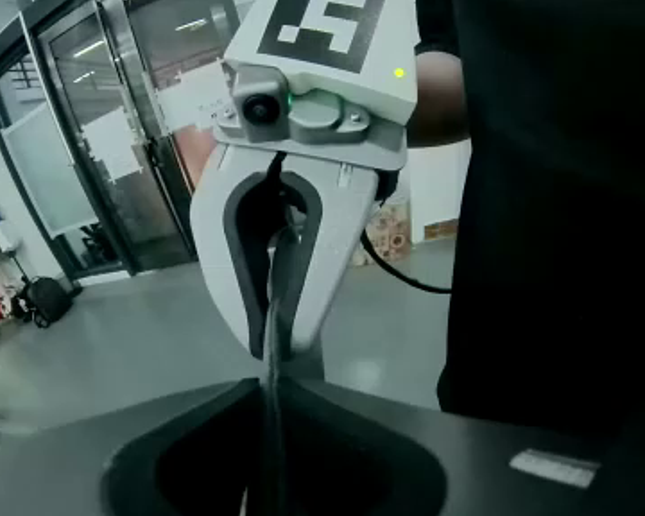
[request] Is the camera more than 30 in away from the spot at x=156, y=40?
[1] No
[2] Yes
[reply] 2
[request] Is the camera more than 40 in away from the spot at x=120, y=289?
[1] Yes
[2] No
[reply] 1
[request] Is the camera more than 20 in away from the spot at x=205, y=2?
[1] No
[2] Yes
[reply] 2
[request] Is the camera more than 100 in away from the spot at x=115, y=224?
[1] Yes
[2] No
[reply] 2
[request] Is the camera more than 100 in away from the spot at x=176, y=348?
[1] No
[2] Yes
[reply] 1
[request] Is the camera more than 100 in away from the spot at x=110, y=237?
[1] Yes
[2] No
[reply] 2
